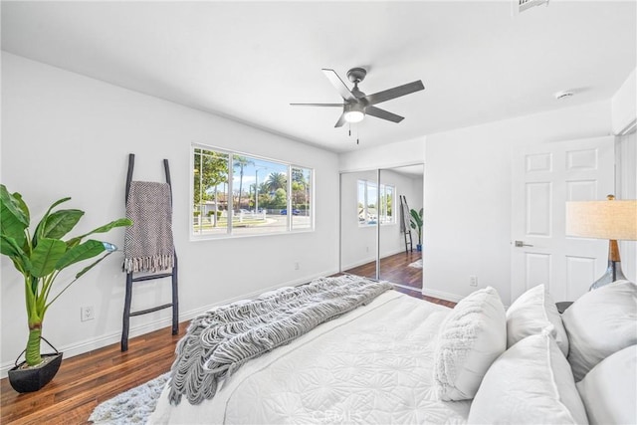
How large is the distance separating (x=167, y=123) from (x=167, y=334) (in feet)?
7.30

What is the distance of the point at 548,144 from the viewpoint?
2752 mm

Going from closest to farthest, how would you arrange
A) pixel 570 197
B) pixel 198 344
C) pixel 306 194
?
pixel 198 344 → pixel 570 197 → pixel 306 194

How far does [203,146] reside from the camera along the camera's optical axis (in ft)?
10.4

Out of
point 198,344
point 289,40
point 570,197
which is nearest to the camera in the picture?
point 198,344

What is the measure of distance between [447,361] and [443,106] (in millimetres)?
2744

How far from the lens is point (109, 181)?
2.43 metres

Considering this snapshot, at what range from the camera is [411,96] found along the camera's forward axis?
2623 millimetres

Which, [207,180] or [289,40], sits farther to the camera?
[207,180]

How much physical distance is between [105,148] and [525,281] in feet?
14.8

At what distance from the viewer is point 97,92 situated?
7.73 feet

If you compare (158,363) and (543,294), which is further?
(158,363)

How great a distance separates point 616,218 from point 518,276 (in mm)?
1623

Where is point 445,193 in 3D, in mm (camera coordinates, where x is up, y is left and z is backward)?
(271, -1820, -3701)

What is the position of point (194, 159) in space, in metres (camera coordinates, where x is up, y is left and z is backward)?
(0.64, 1.49, -3.11)

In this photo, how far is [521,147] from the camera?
9.55ft

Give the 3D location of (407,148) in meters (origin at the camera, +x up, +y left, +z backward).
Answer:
(1.03, -1.44, -4.18)

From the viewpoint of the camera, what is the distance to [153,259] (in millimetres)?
2543

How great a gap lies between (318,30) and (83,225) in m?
2.54

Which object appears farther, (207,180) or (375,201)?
(375,201)

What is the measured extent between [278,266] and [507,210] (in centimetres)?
319

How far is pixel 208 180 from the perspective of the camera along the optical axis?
3.25 m

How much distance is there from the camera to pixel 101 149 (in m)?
2.37
